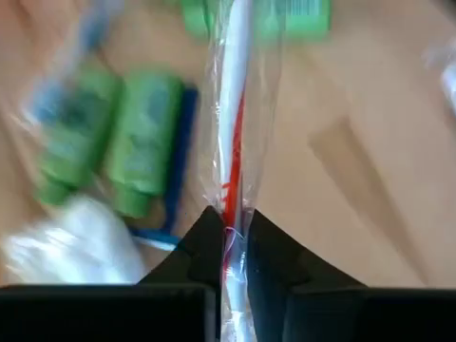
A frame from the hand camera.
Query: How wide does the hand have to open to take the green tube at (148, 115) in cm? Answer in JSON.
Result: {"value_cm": 3.8}
